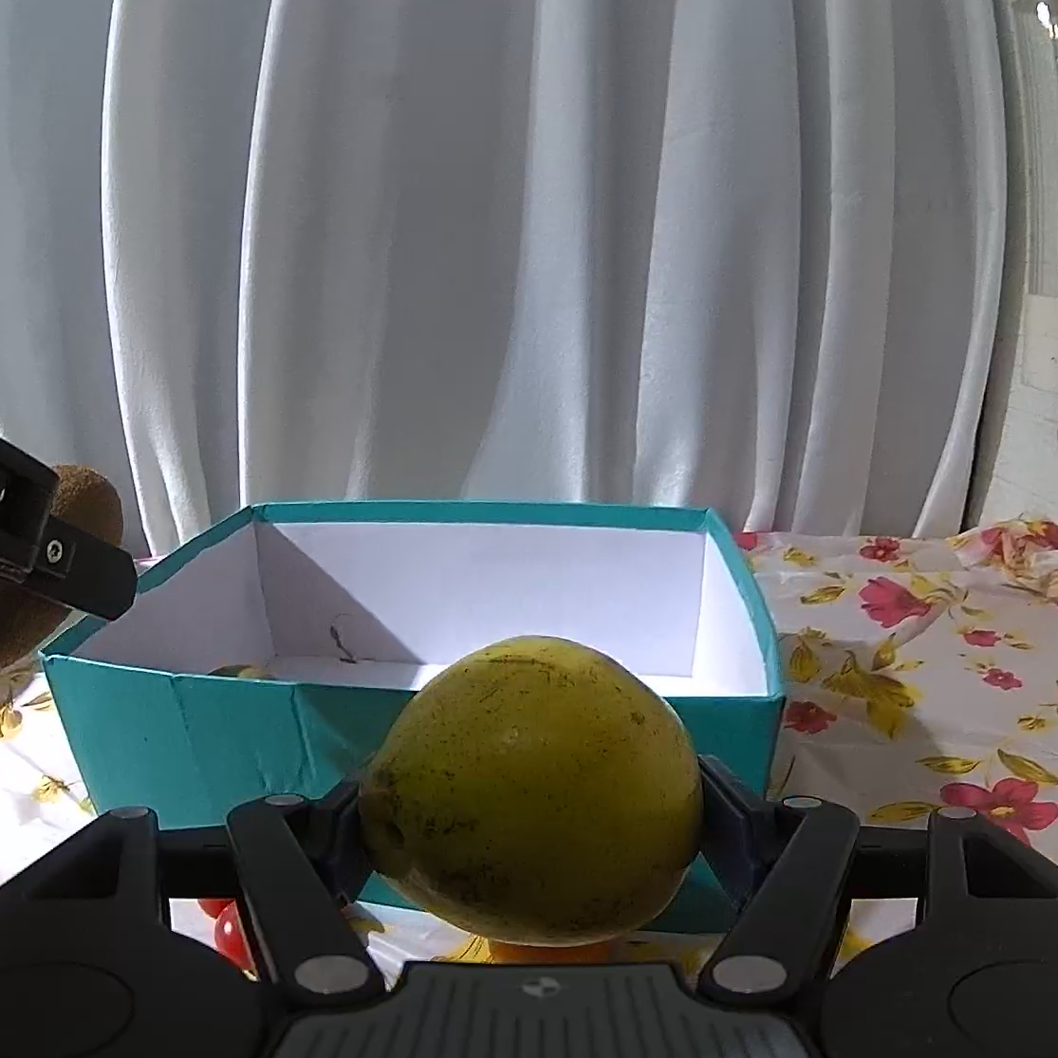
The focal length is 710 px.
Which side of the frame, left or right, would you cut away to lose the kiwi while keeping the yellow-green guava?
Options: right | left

left

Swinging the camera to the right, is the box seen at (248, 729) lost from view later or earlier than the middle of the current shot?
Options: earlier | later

earlier

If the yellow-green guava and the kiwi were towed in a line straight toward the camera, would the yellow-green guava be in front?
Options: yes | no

yes

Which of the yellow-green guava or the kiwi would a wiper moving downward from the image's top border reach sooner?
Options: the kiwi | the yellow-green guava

the kiwi

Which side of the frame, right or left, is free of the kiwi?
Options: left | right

right

